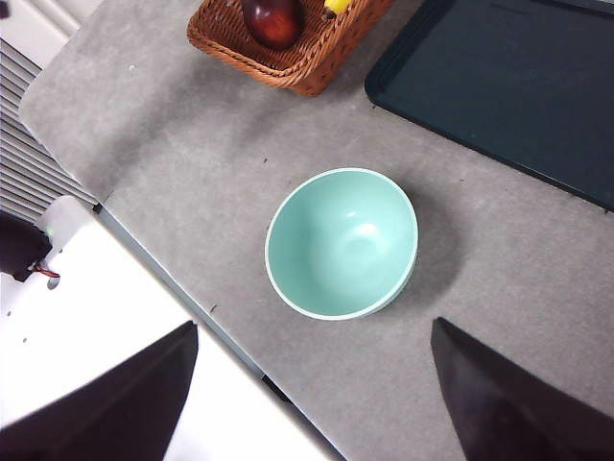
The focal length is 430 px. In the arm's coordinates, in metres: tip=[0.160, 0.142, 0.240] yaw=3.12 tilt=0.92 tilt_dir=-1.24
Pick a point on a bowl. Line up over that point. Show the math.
Bowl: pixel (342, 243)
Where the gripper would land: (442, 404)
Error right in the picture ≈ -0.067 m
Error up in the picture ≈ 0.131 m
Picture right, in the arm's axes = (cos(yaw), sin(yaw)) = (cos(3.12), sin(3.12)) = (-1.000, 0.022)
Picture up, in the arm's axes = (-sin(yaw), cos(yaw)) = (-0.022, -1.000)
Move = error right * picture right + error up * picture up = -0.067 * (-1.000, 0.022) + 0.131 * (-0.022, -1.000) = (0.064, -0.132) m
New position = tip + move = (0.160, 0.142) + (0.064, -0.132) = (0.224, 0.010) m
Distance to move = sqrt(0.064^2 + (-0.132)^2) = 0.147 m
Lined up before the move (within 0.02 m)? 0.147 >= 0.02, so no
